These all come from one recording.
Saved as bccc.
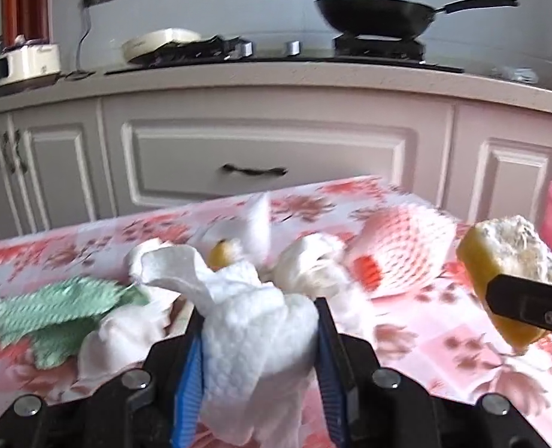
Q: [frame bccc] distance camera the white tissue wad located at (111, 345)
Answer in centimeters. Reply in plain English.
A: Roughly 22.6 centimeters from the viewpoint.
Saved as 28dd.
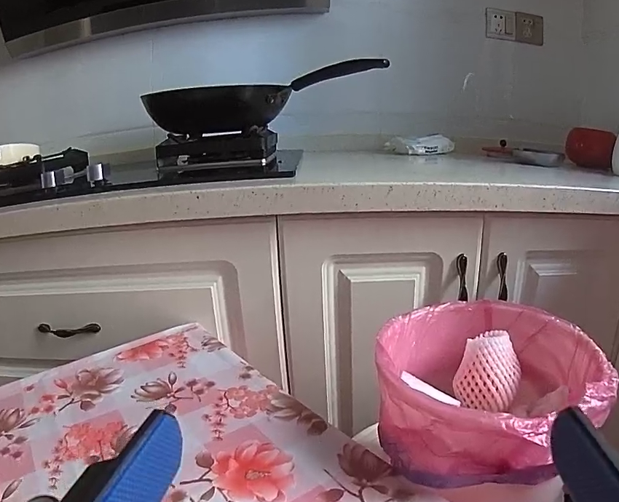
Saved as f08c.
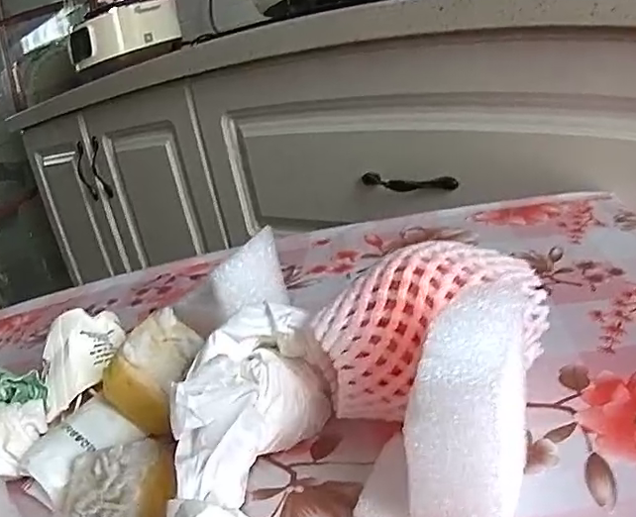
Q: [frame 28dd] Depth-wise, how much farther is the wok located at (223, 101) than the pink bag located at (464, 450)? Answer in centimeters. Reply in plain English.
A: 44.7 centimeters more distance.
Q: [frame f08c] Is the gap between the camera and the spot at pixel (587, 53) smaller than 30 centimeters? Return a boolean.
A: false
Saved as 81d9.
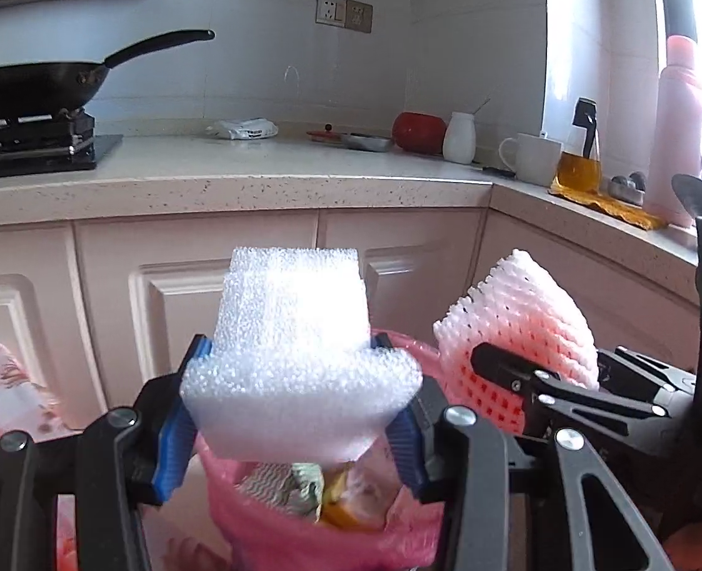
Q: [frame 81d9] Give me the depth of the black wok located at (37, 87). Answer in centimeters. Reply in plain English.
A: It's 36.9 centimeters away.
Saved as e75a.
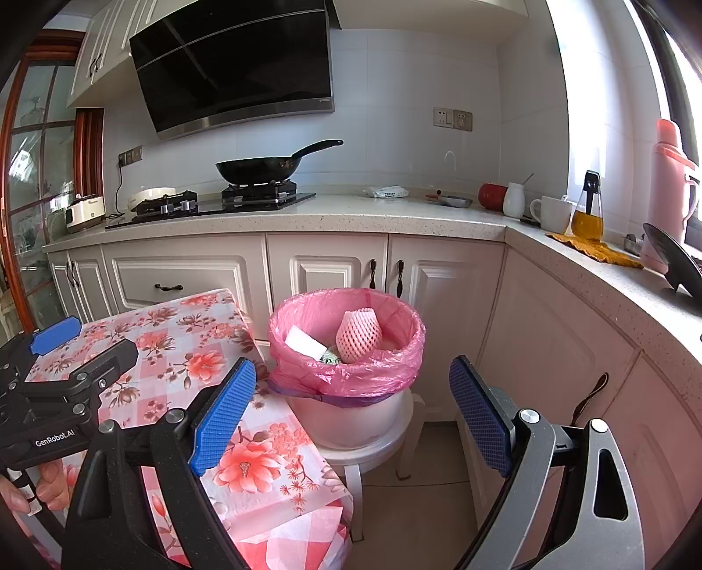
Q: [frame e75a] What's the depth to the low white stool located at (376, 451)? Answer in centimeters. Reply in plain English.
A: The depth is 42.3 centimeters.
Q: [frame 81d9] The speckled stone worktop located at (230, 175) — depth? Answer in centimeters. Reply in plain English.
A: I'd estimate 37.0 centimeters.
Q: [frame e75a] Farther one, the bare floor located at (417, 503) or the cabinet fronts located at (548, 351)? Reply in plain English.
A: Farther: the bare floor
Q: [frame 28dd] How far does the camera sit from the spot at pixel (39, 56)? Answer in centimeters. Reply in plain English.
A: Looks like 105.0 centimeters.
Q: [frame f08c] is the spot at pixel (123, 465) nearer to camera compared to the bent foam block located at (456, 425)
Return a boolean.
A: false
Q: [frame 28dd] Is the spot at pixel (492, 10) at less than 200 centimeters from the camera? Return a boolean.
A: true
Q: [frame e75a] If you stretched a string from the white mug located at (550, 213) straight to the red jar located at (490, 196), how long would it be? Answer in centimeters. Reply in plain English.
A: Best guess: 31.1 centimeters.
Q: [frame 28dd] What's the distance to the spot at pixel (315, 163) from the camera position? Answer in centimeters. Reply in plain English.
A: Approximately 83.3 centimeters.
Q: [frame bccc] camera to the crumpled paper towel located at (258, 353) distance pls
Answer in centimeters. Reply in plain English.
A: 10.1 centimeters.
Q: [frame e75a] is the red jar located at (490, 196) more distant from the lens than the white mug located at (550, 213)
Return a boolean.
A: true
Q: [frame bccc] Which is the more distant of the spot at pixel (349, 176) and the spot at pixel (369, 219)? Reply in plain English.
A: the spot at pixel (349, 176)
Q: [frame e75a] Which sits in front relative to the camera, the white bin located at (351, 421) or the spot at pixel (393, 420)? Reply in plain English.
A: Pretty sure it's the white bin located at (351, 421).
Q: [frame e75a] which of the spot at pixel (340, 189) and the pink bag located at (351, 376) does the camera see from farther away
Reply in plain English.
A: It's the spot at pixel (340, 189).
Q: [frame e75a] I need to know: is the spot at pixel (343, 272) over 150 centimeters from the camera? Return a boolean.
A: false
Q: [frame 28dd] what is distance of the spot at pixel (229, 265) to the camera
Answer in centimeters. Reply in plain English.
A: I'd estimate 63.4 centimeters.
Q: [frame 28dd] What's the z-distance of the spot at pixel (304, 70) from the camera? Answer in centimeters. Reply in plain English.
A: Somewhere near 108.1 centimeters.
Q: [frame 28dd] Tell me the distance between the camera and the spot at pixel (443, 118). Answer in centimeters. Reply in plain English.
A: 111.0 centimeters, roughly.
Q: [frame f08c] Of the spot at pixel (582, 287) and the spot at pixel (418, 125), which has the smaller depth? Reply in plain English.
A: That's the spot at pixel (582, 287).
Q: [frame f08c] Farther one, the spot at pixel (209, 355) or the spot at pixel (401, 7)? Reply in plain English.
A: The spot at pixel (401, 7), I'd say.
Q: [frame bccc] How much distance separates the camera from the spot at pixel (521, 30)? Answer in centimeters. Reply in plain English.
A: Around 87.7 centimeters.
